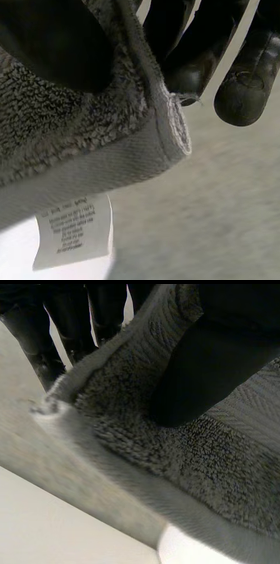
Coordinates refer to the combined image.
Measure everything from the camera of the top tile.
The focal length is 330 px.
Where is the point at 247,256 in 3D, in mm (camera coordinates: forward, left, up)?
(770, -252, -273)

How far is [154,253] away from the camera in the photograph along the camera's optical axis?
81.1 cm

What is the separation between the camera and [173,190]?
763mm

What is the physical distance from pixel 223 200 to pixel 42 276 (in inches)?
16.40

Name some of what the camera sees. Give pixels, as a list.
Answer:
- white care label [73,231]

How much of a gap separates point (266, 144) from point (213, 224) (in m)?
0.224

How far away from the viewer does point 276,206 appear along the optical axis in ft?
2.391

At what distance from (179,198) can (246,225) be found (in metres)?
0.164

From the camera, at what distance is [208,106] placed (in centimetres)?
70.1

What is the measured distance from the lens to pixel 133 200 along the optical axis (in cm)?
78.7

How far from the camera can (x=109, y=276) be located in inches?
33.51

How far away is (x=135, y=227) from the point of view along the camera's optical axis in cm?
80.4

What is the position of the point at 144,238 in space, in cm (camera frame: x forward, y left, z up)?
(80.7, -1.0, -24.2)

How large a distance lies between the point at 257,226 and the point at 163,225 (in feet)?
0.705

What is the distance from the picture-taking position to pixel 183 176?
75.0cm
